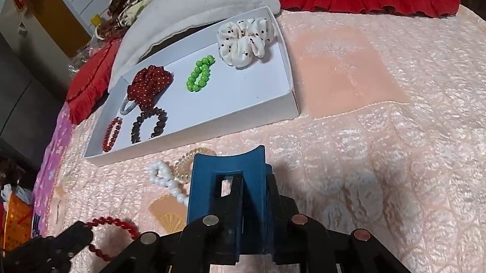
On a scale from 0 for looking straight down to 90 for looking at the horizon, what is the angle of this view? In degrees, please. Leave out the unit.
40

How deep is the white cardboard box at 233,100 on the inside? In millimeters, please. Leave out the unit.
28

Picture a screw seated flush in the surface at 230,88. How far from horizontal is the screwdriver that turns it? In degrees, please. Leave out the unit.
89

